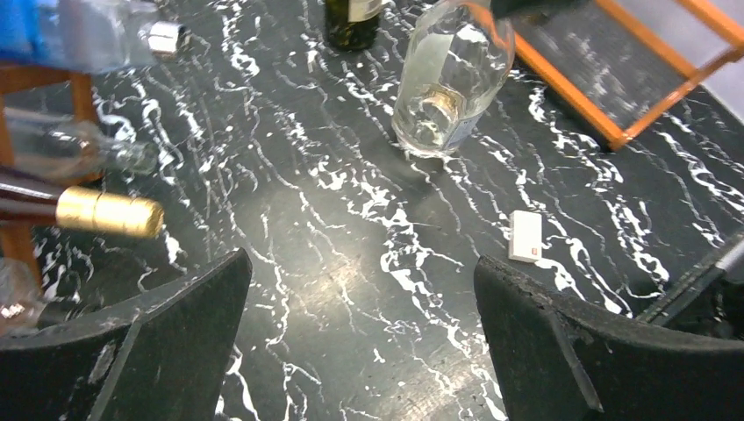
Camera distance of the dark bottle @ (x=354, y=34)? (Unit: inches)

19.1 inches

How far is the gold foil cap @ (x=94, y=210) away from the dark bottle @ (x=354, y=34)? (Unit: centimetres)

36.3 centimetres

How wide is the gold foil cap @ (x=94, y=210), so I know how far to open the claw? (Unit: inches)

1.1 inches

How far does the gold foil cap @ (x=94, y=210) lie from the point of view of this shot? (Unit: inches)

10.6 inches

